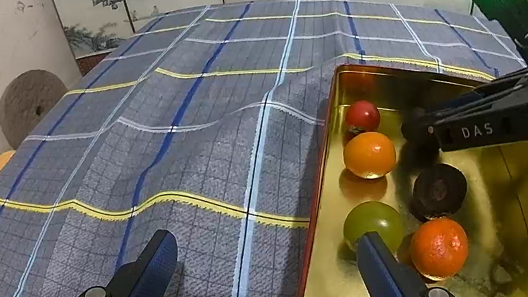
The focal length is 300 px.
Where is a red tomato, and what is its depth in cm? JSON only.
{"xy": [362, 114], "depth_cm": 23.7}
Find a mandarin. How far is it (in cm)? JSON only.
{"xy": [439, 246], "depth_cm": 14.3}
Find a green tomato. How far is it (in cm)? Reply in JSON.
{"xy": [372, 224], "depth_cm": 15.6}
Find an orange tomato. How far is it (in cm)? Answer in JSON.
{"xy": [368, 154], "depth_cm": 20.1}
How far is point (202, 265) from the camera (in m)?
0.164
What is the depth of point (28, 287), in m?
0.165
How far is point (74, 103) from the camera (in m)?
0.369
